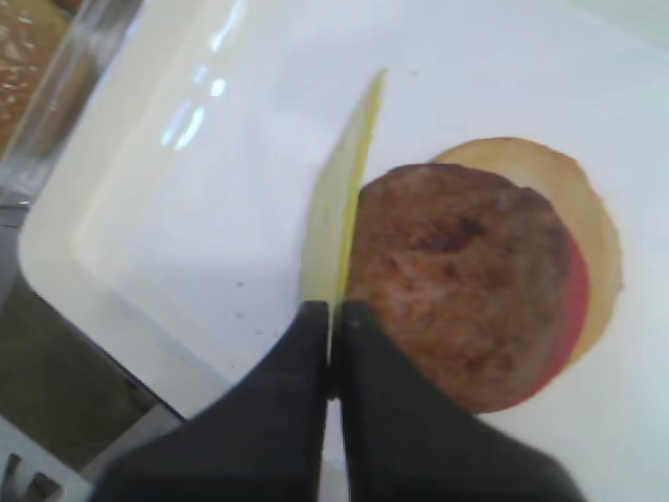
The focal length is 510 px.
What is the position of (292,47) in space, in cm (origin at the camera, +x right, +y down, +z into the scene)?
(-2.1, -8.6, 23.6)

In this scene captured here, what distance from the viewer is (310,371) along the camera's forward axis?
0.277 ft

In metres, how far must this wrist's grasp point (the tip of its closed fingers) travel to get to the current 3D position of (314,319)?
0.02

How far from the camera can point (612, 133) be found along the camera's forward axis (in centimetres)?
19.7

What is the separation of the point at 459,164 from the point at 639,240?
75 mm

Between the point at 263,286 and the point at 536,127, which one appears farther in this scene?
the point at 263,286

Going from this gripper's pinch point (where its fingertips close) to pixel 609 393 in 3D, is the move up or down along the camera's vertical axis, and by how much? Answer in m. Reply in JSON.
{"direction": "down", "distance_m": 0.034}

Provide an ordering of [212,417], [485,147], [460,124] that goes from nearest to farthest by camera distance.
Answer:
[212,417], [485,147], [460,124]

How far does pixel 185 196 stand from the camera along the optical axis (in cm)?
24.5

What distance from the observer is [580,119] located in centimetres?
20.1

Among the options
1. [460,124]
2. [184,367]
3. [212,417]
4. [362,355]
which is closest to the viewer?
[212,417]

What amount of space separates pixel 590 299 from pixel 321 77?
0.14 m

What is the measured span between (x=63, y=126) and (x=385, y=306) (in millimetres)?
184

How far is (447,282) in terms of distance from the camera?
0.560 feet

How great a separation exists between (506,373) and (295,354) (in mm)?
103

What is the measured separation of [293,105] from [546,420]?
0.17m

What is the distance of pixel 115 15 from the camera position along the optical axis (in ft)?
0.80

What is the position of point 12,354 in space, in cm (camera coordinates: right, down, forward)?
(-16.4, 6.0, 25.9)

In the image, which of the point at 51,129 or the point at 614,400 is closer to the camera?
the point at 614,400

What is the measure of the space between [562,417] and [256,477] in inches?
6.96

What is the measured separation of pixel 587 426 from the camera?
192mm

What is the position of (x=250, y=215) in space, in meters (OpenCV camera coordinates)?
(-0.040, -0.009, 0.235)

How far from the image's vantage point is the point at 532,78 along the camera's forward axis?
0.21 metres

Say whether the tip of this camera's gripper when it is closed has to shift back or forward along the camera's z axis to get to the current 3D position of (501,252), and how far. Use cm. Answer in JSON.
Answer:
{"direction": "forward", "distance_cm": 4.4}

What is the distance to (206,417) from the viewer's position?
0.226 feet

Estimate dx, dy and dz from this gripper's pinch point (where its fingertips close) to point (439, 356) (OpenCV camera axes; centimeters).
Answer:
(3.4, 1.5, 4.6)
